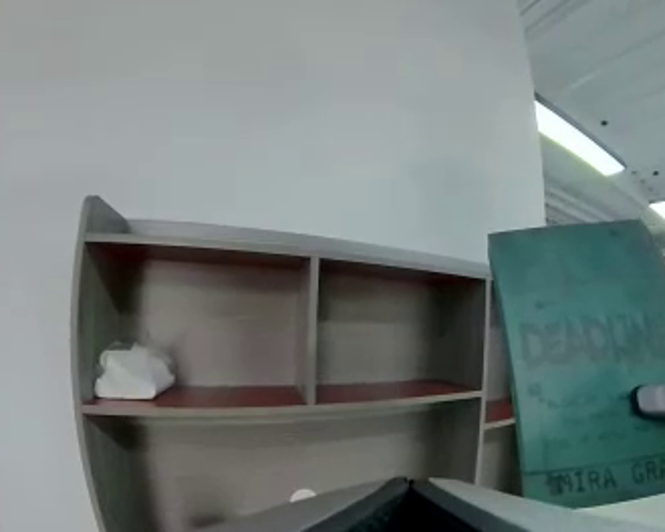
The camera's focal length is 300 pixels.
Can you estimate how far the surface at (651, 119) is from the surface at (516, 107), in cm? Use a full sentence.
The direct distance between the surface at (516, 107) and the surface at (651, 119) works out to 217.4 centimetres.

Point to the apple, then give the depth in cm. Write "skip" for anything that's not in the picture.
skip

